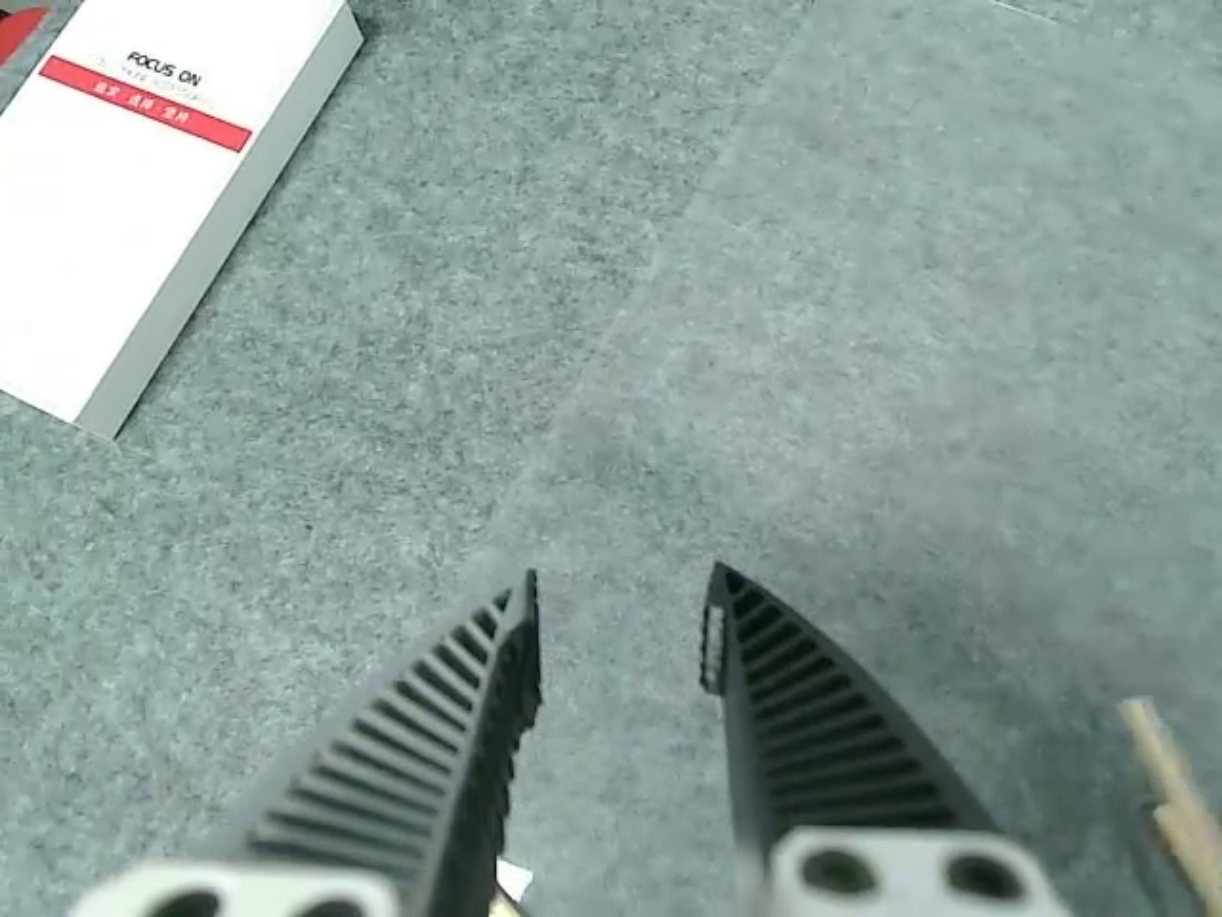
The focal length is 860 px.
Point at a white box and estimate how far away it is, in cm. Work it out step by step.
Location: (144, 172)
Endpoints: (14, 95), (240, 238)
Span in the image = √((240 − 14)² + (238 − 95)²) = 267 px
Physical span ≈ 10.1 cm
Distance from the camera = focal length × physical span ÷ span in the image = 860 × 10.1 ÷ 267 = 32.5 cm
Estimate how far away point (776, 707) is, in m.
0.100
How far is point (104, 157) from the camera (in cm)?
30.7
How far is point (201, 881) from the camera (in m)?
0.071
